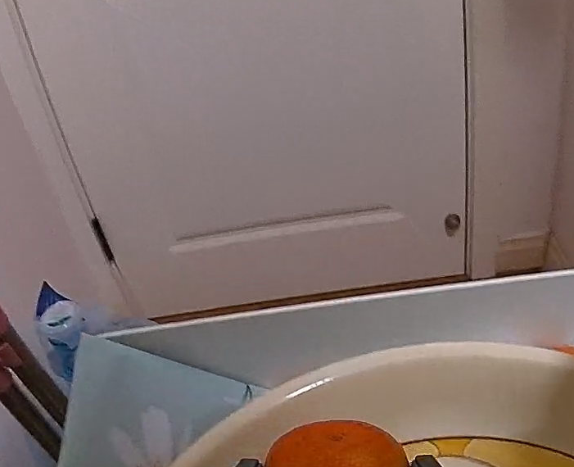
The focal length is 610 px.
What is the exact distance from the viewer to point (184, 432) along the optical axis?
19.4cm

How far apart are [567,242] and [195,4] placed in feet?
2.808

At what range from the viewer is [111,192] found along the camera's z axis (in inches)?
46.82

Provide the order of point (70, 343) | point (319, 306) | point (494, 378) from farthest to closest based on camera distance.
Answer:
point (70, 343)
point (319, 306)
point (494, 378)

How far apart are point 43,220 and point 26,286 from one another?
153 millimetres

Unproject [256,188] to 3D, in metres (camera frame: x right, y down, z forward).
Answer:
(-0.060, -0.090, 1.200)

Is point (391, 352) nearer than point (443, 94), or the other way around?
point (391, 352)

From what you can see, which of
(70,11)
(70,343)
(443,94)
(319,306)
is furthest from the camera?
(443,94)

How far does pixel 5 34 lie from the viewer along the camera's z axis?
969 millimetres

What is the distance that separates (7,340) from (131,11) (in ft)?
2.541

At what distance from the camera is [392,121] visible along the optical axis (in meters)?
1.115

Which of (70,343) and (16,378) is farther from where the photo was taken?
(70,343)

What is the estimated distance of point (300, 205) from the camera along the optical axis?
1226 mm

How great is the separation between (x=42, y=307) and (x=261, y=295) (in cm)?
50.0

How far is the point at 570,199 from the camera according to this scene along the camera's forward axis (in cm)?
112.9

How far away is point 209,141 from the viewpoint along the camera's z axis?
44.73 inches

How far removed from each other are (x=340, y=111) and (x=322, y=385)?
963 millimetres

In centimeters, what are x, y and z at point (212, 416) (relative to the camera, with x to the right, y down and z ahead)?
(-2.6, 6.3, 20.4)

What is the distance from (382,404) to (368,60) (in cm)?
93.5

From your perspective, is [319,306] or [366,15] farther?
[366,15]

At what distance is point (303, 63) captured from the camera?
1.047m

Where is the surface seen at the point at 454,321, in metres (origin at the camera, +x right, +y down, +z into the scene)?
(0.059, 0.030, 0.207)

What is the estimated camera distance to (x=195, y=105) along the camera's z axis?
3.574 ft
